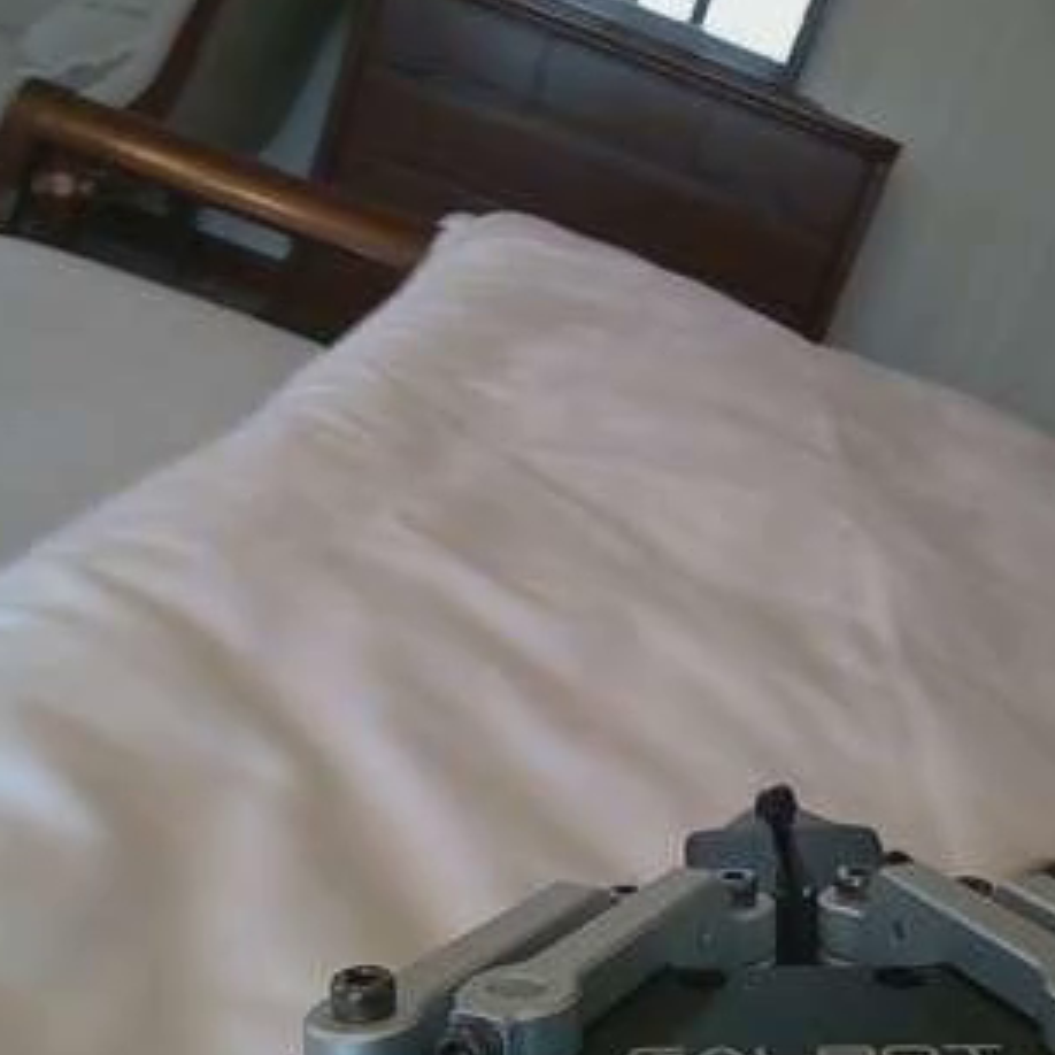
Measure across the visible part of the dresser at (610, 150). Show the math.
Actual size ~ 112.7 cm
Edge pixels: (342, 64), (864, 233)
Apparent size = sqrt((864 - 342)**2 + (233 - 64)**2) = 549 px
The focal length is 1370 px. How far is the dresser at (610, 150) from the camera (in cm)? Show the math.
Distance from the camera = focal length * actual size / apparent size = 1370 * 112.7 / 549 = 281.2 cm
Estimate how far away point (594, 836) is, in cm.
36.1
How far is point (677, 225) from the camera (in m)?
2.864
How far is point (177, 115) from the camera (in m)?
2.608
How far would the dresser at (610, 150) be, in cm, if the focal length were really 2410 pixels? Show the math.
Distance from the camera = focal length * actual size / apparent size = 2410 * 112.7 / 549 = 494.7 cm
